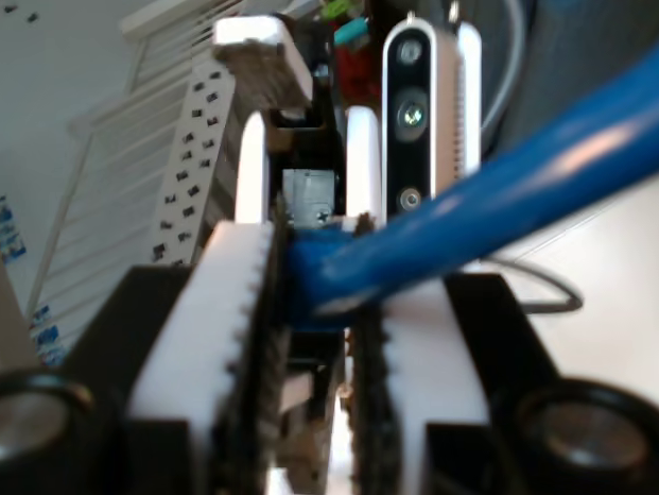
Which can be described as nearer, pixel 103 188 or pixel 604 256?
pixel 604 256

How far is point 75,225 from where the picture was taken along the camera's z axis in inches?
176.06

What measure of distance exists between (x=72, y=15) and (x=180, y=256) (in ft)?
7.609

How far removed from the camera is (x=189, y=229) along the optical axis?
166.19 inches

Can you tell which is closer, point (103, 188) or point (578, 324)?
point (578, 324)

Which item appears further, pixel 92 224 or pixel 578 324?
pixel 92 224

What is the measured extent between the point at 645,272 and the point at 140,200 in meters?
3.601

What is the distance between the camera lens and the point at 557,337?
149.6 centimetres

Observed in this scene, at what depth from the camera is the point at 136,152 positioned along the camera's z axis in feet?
15.026

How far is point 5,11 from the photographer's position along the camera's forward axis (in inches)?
205.25

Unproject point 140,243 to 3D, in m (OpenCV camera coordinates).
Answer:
(-1.264, -0.025, 4.356)

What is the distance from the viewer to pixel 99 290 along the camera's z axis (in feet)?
14.024

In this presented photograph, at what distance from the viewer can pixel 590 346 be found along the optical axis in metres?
1.474

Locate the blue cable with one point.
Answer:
(498, 194)

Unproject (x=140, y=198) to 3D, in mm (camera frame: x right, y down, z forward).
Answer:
(-1294, -339, 4459)

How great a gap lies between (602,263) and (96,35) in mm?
4523

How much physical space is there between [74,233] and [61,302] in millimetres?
484

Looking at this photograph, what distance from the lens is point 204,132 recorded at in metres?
4.477
